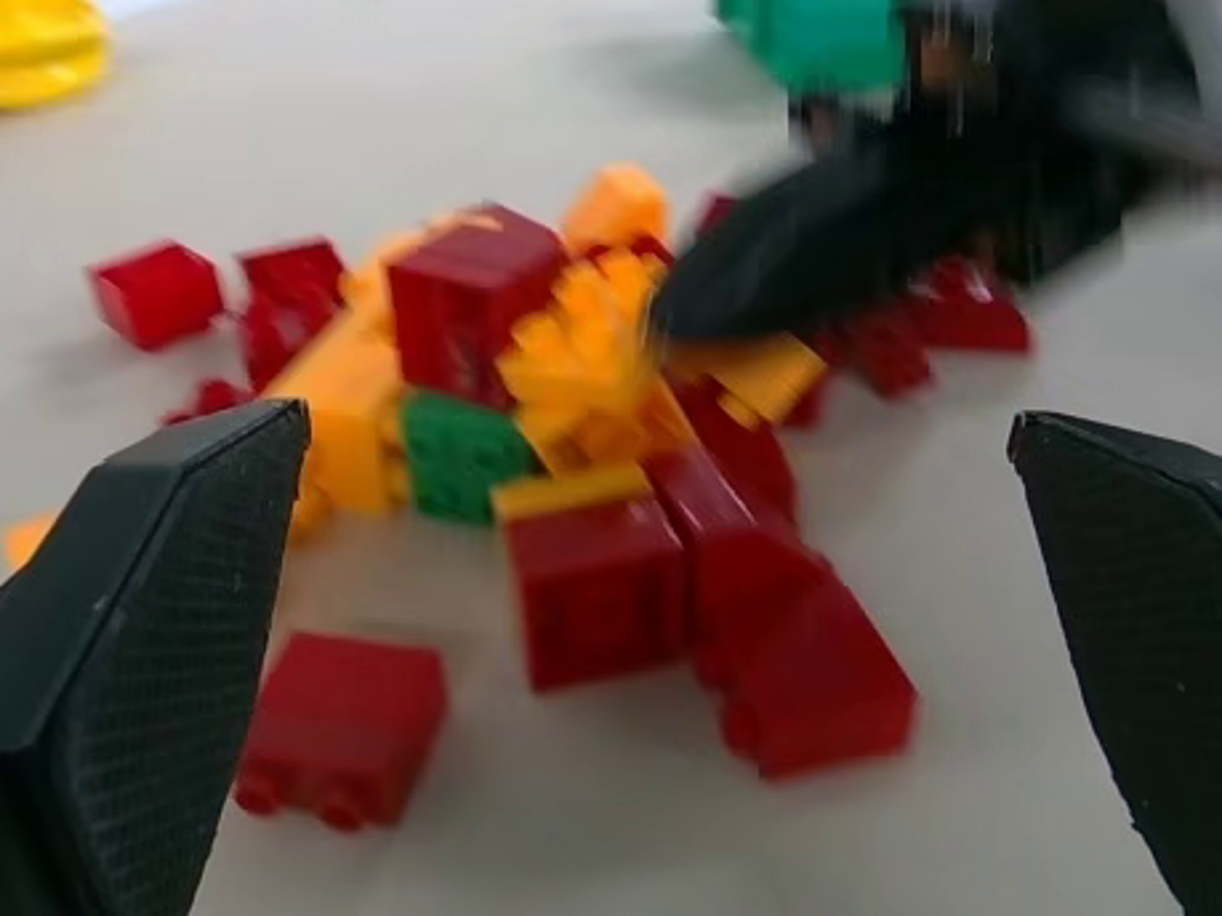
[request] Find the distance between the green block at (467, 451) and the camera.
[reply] 24.4 cm
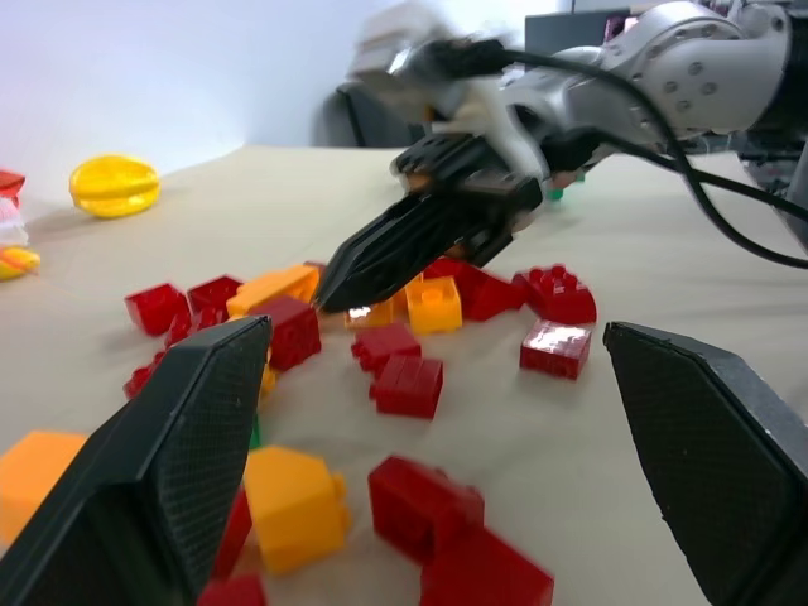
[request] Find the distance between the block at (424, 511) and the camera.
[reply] 16.7 cm
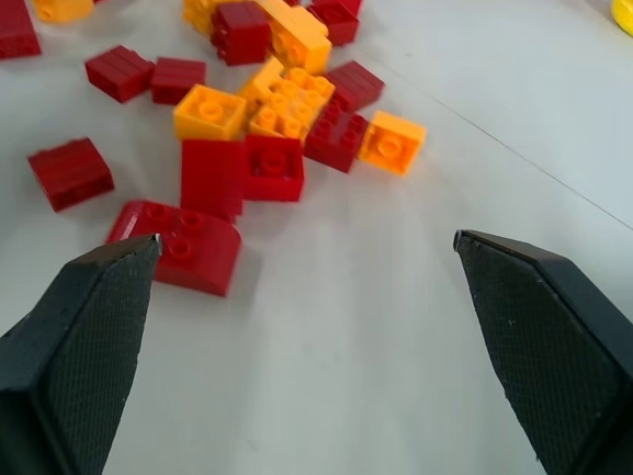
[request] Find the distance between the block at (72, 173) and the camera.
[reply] 21.0 cm
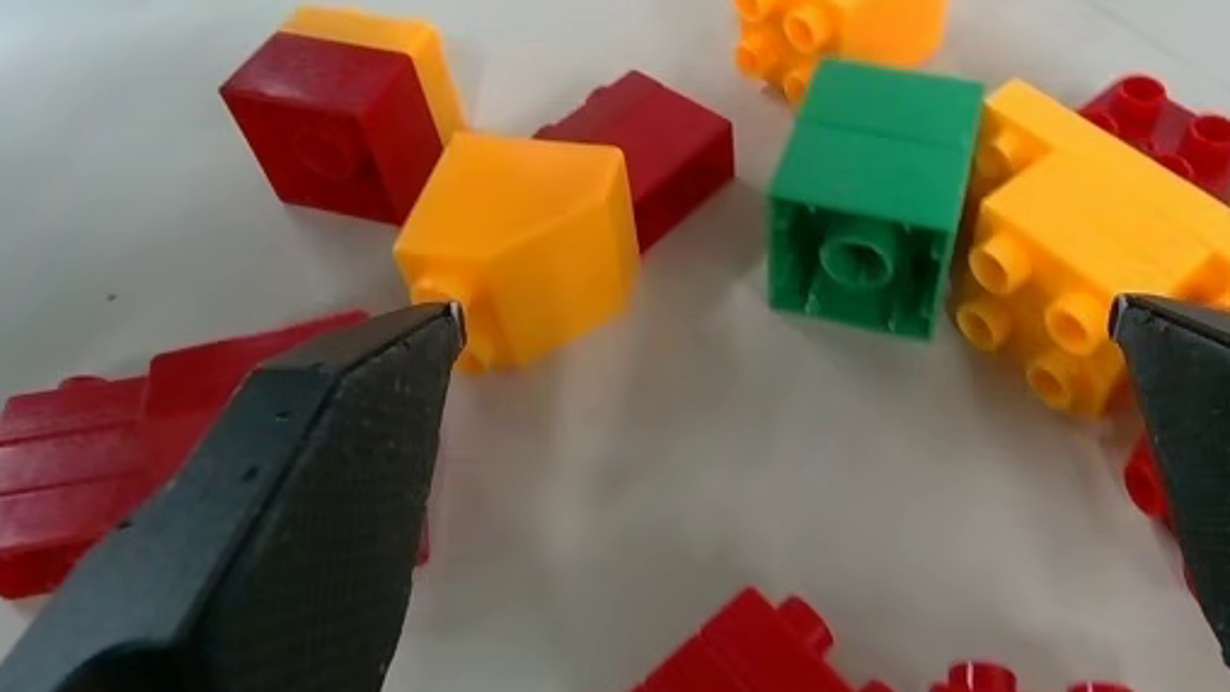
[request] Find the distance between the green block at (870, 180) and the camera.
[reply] 15.4 cm
